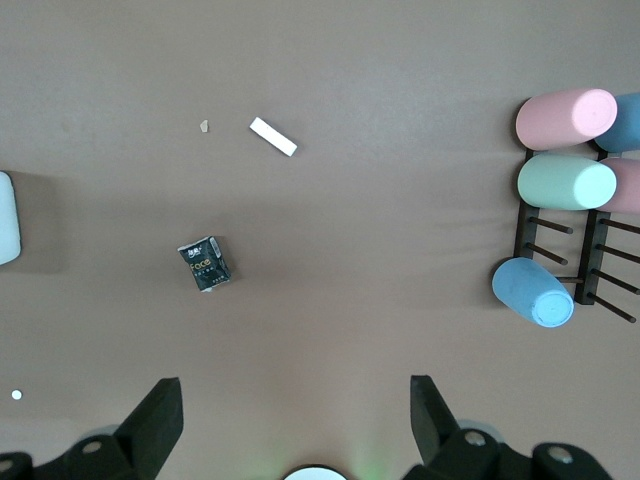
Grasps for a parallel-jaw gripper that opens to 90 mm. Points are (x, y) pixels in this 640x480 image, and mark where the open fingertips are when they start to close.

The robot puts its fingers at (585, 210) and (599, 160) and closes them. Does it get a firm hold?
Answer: Yes

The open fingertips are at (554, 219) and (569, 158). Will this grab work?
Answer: No

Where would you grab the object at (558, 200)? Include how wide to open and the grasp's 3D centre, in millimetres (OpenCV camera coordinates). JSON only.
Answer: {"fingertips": [[568, 218], [602, 158]], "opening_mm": 82, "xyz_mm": [330, -66, 481]}

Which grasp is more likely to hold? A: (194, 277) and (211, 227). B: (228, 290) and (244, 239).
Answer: A

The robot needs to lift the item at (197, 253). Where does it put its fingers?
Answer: [[187, 268], [235, 248]]

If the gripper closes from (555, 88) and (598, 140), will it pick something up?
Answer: Yes

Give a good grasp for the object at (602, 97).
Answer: [[569, 81], [570, 152]]

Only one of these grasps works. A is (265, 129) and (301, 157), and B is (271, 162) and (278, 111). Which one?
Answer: B

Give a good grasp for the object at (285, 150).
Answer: [[267, 148], [282, 126]]

